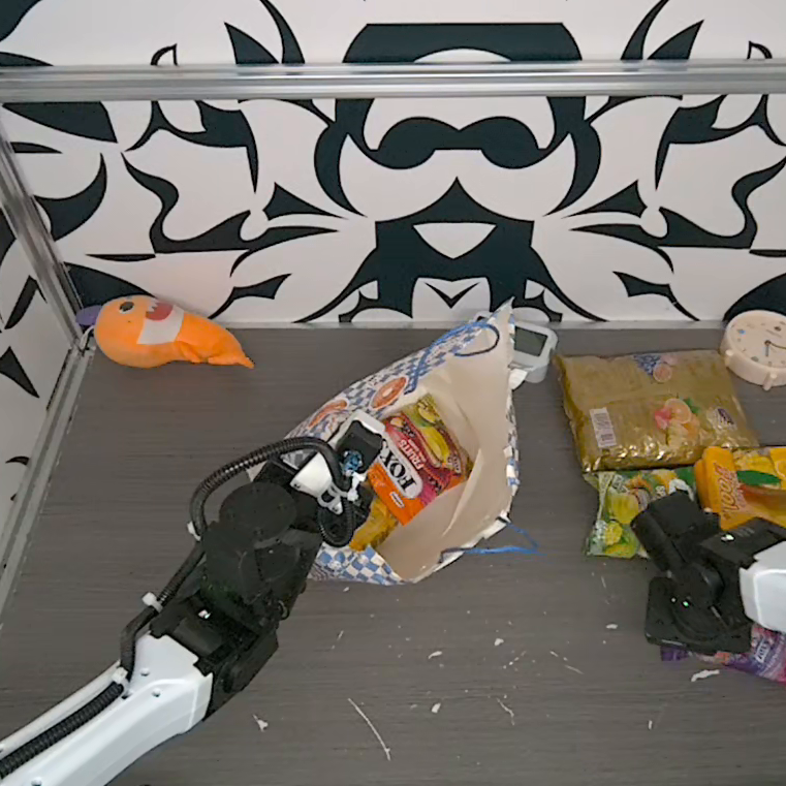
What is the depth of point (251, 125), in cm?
101.8
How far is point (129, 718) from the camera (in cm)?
51.6
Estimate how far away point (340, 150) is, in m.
1.048
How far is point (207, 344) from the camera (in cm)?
116.3
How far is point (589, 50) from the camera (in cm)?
94.9
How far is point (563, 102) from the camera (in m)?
0.988
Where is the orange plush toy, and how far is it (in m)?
(129, 333), 1.118 m
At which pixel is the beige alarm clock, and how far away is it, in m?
(765, 348), 1.176 m
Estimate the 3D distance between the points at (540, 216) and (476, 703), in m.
0.673
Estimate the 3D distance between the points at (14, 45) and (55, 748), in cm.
83.0
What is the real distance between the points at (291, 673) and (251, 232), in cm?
62.6
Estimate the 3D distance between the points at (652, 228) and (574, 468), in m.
0.387
